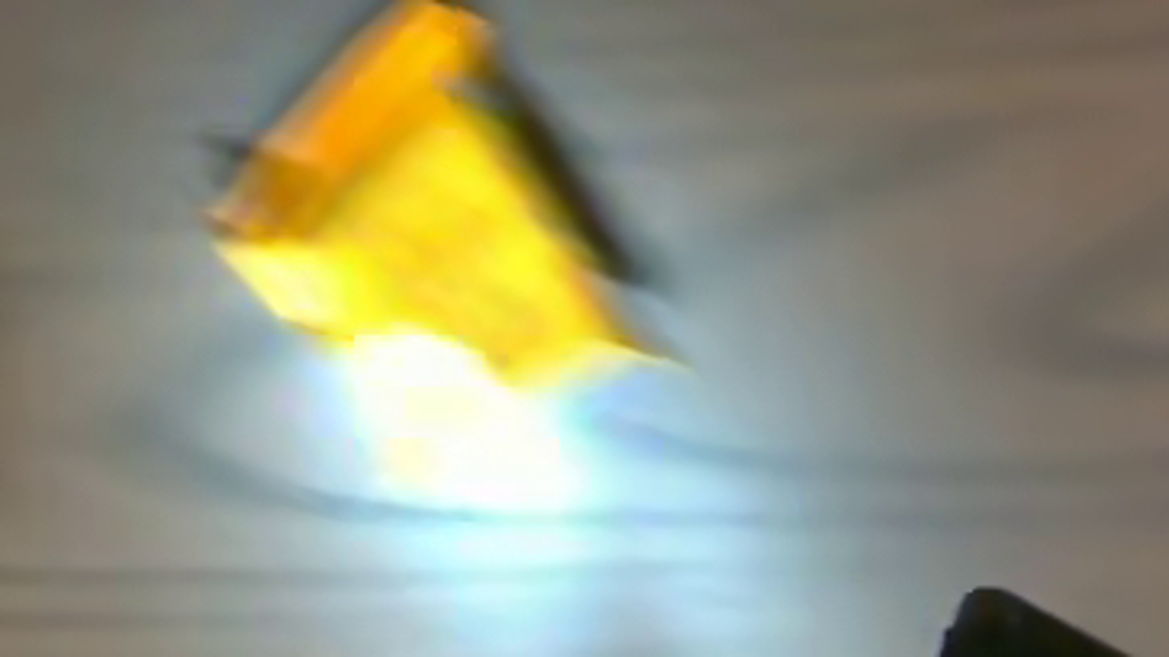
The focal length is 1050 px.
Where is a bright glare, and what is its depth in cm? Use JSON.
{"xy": [446, 423], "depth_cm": 20.0}
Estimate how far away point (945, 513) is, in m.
0.230
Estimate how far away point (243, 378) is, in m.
0.232
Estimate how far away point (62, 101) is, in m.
0.212
